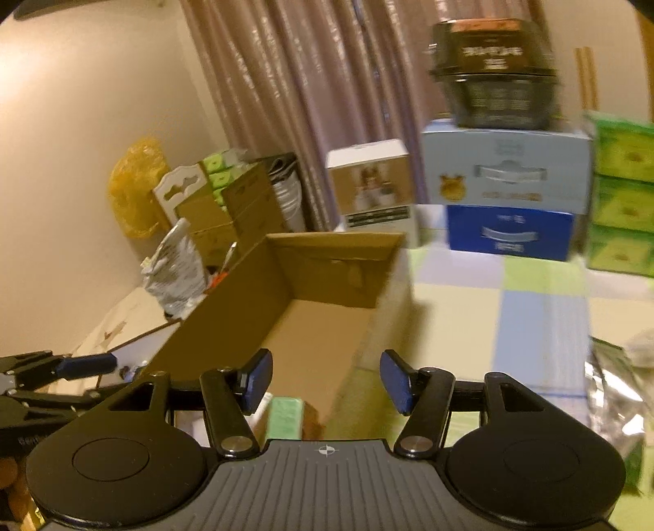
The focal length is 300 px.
1. Estimate the camera's range to the spot at pixel 204,268.
1.126 m
2. From this vantage point, how far off is the spot at pixel 98,281?
1.232 m
3. Please report the distance between the lens and the spot at pixel 299,63.
1.235 m
4. Give me the range from the camera to the spot at pixel 148,145.
1.232 m
5. Where along the depth axis is the spot at pixel 276,333, counting from the camera?
0.463 m
6. Please determine how far apart the spot at pixel 148,145 and the spot at pixel 204,268 are.
0.757 m
7. Tell me which of the spot at pixel 85,177 and the spot at pixel 492,336 sits nearer to the lens.
The spot at pixel 492,336
